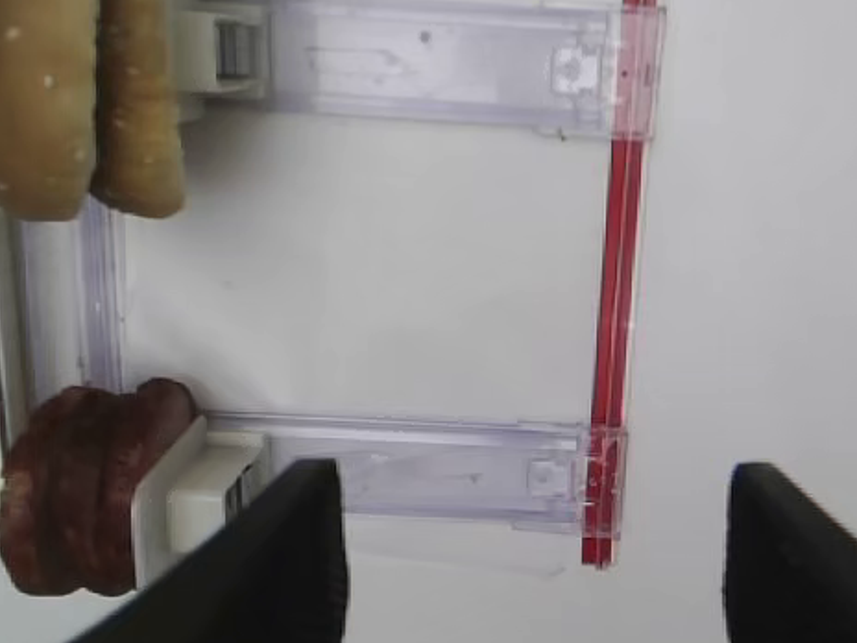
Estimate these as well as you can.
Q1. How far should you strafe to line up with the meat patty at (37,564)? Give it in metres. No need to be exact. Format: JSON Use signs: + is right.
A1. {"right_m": -0.13}

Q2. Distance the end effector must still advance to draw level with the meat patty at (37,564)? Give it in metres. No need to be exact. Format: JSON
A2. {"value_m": 0.10}

